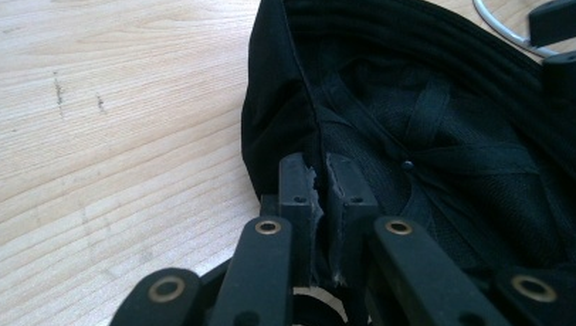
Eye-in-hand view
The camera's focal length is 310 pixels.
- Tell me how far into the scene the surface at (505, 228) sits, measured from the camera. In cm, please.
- I'd say 13.7 centimeters.
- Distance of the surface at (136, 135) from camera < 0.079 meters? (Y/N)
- N.
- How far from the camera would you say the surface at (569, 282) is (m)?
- The camera is 0.055 meters from the surface at (569, 282).
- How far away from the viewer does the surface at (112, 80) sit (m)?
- Around 0.191 meters.
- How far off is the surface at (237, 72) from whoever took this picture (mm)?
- The depth is 203 millimeters.
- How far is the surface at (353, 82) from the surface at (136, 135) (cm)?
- ~13.6 centimeters
